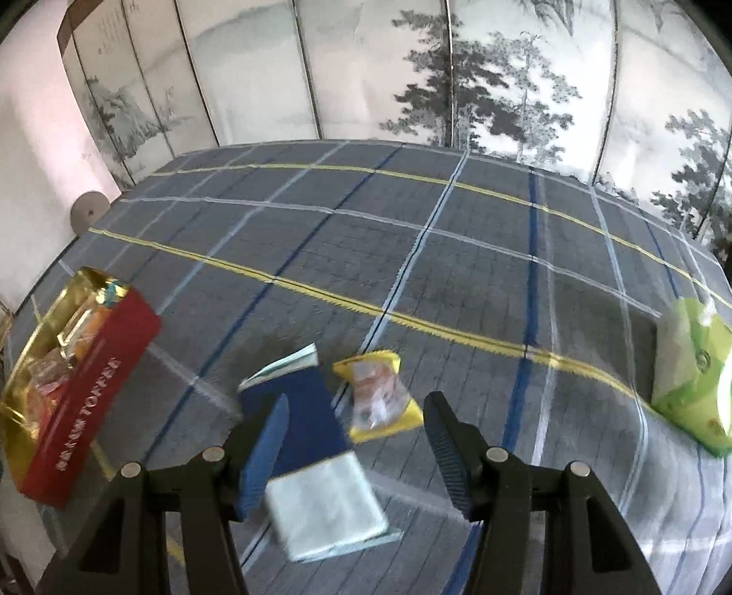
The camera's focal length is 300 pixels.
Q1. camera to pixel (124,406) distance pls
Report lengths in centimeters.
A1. 17.4cm

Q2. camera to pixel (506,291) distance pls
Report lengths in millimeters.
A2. 218mm

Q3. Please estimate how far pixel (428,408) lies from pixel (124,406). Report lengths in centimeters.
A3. 24.0cm

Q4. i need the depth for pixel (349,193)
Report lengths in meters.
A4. 0.340m

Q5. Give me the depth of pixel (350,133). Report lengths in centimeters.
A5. 94.6cm

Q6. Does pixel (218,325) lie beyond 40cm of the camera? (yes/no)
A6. no

